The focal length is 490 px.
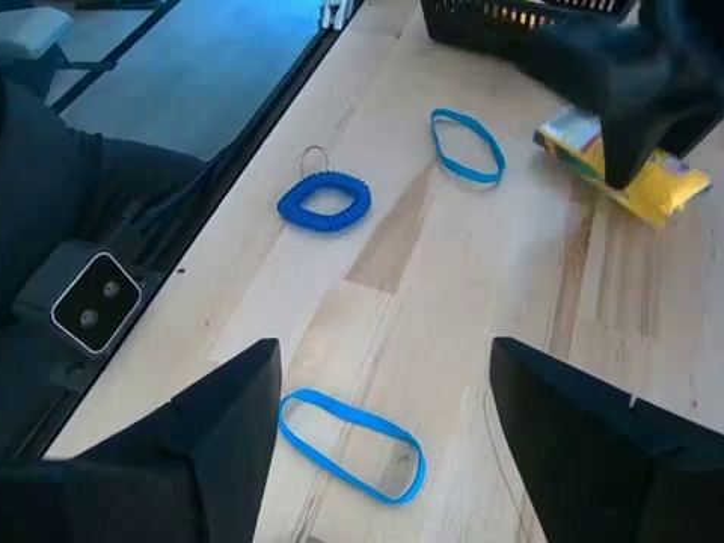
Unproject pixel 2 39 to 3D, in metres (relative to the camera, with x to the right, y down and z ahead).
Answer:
(-0.446, -0.287, 0.589)

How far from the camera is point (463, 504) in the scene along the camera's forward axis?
21.3cm

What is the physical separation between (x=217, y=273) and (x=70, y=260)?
0.08 m

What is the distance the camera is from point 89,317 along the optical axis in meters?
0.24

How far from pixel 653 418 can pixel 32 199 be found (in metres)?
0.61

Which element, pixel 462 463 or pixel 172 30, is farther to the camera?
pixel 172 30

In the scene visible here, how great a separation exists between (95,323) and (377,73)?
27.9 centimetres

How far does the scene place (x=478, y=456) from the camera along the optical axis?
0.734 ft

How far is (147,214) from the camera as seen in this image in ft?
0.92

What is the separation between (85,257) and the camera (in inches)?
9.38

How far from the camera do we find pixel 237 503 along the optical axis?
75 mm

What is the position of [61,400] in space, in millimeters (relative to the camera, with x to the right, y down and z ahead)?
(-158, 68, 252)

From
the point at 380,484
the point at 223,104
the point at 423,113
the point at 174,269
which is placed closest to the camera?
the point at 380,484

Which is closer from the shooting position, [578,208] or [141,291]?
[141,291]

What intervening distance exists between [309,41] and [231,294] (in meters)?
0.26

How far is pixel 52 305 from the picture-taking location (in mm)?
223

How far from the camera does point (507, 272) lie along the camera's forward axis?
27.8cm

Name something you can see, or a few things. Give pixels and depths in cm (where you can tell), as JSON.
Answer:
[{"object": "blue band", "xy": [352, 441]}, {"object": "blue coil", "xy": [325, 199], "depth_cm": 31.8}]
